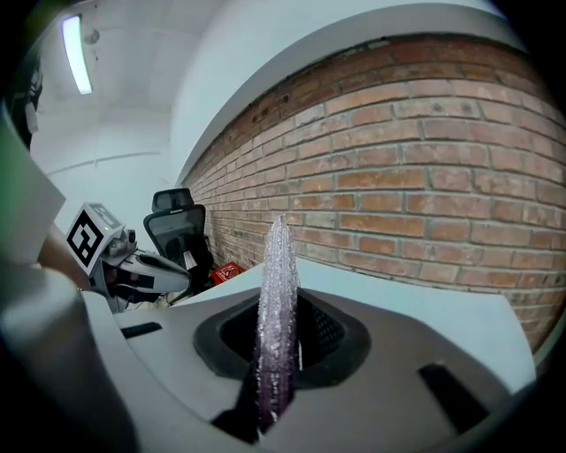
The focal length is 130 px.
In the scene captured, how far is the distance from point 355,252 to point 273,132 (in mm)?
526

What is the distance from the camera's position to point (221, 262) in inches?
47.87

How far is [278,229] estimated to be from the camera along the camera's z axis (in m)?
0.107

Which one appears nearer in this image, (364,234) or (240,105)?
(364,234)

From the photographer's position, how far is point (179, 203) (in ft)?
2.846

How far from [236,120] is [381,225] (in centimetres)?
82.8

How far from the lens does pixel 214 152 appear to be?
0.851 m

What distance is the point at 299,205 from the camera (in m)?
0.471

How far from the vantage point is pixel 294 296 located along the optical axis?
74 millimetres

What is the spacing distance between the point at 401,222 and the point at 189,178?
2069 mm

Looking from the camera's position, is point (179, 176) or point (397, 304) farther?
point (179, 176)

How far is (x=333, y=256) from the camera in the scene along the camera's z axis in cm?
42.2

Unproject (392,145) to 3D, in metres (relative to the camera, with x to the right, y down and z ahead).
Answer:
(0.259, -0.191, 0.245)

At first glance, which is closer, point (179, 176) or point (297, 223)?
point (297, 223)

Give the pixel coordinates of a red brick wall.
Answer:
[425, 176]

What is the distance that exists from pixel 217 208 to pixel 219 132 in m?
0.560

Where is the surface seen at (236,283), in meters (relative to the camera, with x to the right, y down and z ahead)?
(-0.150, 0.183, 0.383)

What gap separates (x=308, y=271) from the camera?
0.419m
